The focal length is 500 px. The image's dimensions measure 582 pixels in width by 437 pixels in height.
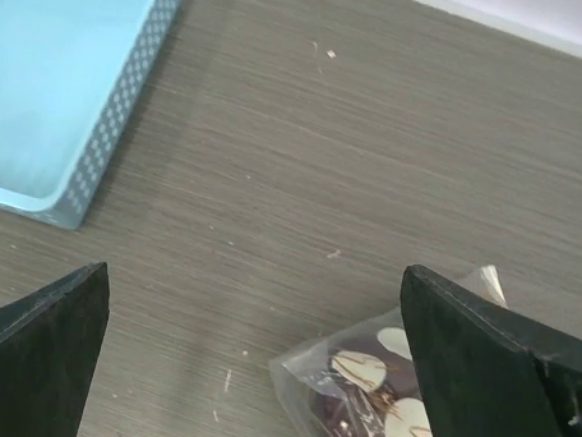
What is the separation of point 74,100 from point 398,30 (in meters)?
0.34

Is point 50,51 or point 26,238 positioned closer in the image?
point 26,238

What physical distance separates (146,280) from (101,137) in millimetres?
121

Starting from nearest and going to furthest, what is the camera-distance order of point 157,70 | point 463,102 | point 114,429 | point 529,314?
point 114,429 → point 529,314 → point 157,70 → point 463,102

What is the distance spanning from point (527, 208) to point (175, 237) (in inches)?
12.77

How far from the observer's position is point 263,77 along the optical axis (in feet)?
1.61

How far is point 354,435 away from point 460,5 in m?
0.48

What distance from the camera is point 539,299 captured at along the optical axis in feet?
1.47

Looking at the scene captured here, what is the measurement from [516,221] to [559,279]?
0.06m

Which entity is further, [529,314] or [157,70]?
[157,70]

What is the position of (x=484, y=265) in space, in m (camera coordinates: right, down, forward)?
(0.170, 0.041, 0.452)

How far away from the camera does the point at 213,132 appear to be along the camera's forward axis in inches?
18.13

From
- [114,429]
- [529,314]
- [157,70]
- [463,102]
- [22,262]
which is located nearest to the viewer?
[114,429]

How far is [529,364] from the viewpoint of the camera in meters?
0.08

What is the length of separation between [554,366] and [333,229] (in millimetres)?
368

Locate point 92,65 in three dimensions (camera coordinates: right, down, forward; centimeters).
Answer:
(-19.0, -14.6, 46.5)

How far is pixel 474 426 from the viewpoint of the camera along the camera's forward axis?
10.2 centimetres

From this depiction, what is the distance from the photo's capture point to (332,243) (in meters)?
0.44

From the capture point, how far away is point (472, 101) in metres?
0.52

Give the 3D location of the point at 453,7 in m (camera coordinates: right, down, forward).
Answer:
(0.178, -0.232, 0.558)

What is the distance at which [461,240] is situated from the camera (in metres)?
0.46

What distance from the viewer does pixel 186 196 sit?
0.43 m

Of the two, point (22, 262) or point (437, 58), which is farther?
point (437, 58)
